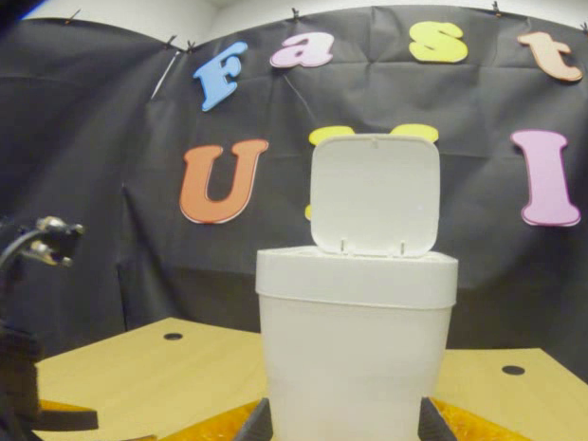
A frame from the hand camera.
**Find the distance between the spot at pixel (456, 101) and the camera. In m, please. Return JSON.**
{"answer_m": 0.712}

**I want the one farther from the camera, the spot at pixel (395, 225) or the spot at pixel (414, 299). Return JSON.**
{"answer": "spot at pixel (395, 225)"}

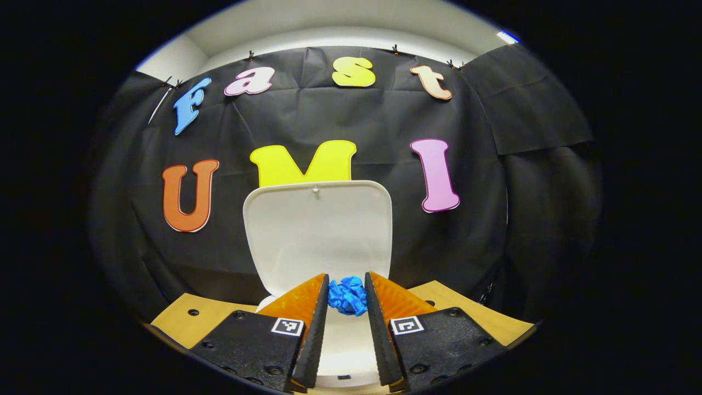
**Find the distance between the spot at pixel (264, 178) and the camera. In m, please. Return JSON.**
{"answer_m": 0.475}

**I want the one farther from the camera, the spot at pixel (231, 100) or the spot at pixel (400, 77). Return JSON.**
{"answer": "spot at pixel (400, 77)"}

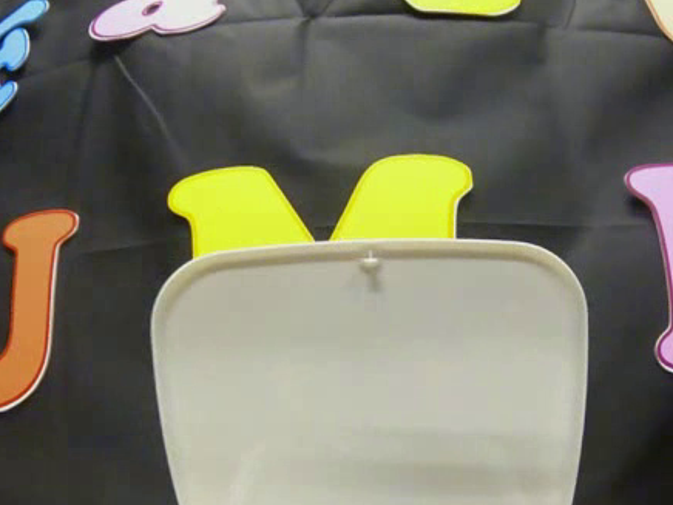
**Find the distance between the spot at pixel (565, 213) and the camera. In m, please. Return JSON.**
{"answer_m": 0.520}

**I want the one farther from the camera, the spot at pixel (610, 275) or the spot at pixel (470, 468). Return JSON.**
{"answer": "spot at pixel (610, 275)"}

